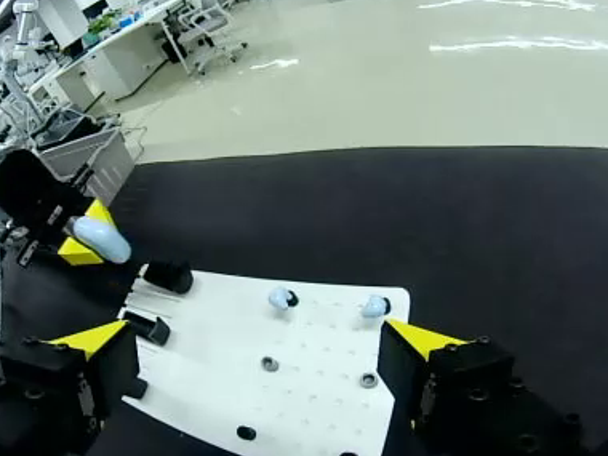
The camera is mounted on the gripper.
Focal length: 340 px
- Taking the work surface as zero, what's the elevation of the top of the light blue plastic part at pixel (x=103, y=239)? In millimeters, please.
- 129 millimeters
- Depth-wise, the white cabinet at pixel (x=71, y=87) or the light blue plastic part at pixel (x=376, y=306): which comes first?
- the light blue plastic part
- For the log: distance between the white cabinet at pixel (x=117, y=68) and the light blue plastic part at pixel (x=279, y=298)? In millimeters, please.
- 3946 millimeters
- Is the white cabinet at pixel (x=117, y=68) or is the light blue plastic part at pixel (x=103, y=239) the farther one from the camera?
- the white cabinet
